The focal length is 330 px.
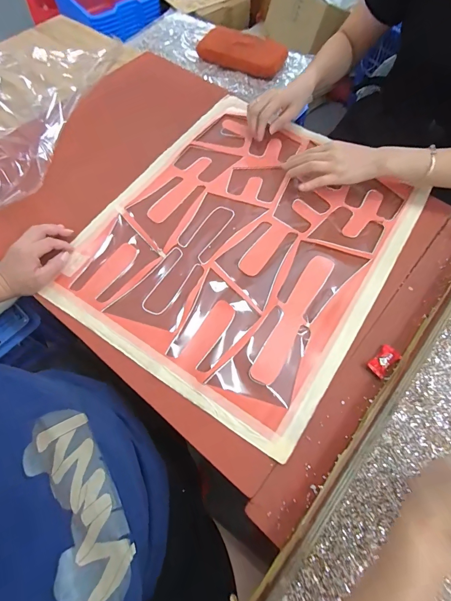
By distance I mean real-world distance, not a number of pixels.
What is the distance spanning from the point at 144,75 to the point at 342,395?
2.652 feet

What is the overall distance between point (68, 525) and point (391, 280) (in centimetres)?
51.7

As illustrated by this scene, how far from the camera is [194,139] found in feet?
2.21

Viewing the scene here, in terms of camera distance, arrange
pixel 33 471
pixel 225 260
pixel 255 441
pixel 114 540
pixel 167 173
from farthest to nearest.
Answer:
1. pixel 167 173
2. pixel 225 260
3. pixel 255 441
4. pixel 114 540
5. pixel 33 471

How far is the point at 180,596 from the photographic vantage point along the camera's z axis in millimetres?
434

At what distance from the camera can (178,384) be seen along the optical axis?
0.46 metres

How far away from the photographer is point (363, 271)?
53.6cm

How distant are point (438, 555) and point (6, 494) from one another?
1.137 ft

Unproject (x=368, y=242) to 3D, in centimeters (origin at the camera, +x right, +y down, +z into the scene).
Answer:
(24.4, -10.0, 55.9)

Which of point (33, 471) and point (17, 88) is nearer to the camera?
point (33, 471)

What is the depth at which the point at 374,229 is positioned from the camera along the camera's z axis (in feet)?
1.87

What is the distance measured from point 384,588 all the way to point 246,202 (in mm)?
544

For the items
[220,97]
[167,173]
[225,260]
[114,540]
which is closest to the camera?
[114,540]

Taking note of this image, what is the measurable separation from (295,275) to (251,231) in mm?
114

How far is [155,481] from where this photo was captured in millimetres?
467

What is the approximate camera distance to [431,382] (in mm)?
438

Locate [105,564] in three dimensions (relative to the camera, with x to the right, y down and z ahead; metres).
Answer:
(-0.091, 0.201, 0.249)

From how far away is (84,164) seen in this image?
65.3 cm

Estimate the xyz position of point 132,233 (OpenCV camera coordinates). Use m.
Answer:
(-0.161, -0.117, 0.569)

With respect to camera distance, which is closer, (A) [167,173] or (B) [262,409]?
(B) [262,409]

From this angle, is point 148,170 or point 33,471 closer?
point 33,471

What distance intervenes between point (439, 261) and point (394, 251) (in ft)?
0.25

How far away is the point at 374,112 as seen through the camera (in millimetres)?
773
